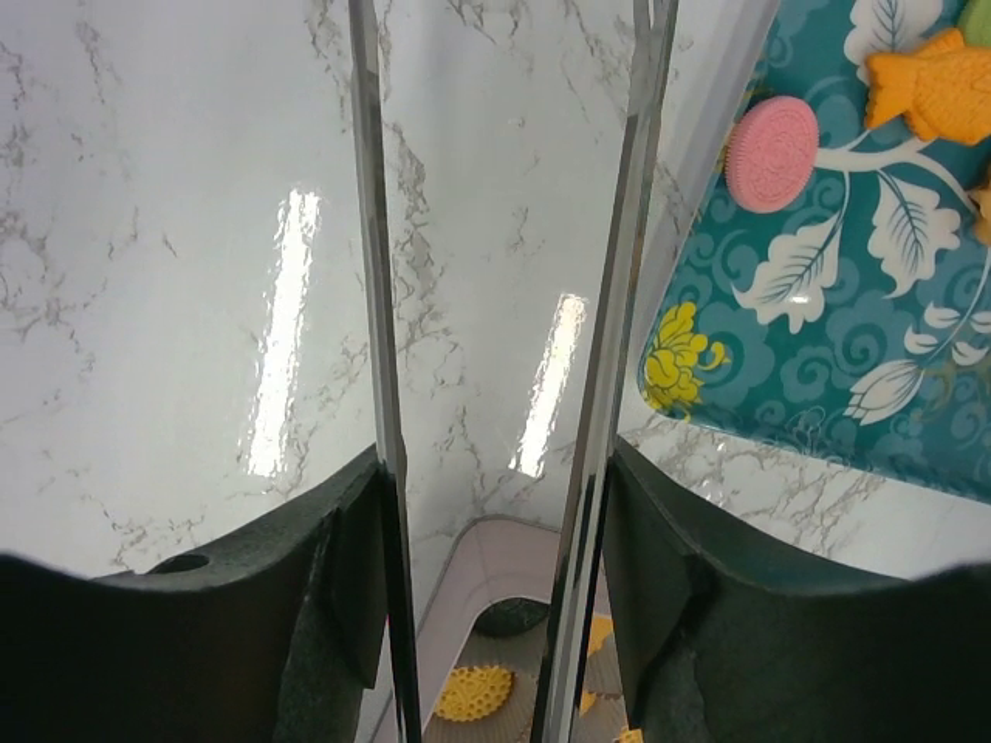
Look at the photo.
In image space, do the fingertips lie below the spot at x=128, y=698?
no
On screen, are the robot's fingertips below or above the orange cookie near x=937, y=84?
below
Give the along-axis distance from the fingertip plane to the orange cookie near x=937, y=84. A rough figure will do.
16 centimeters
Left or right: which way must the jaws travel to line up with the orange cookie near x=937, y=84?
right
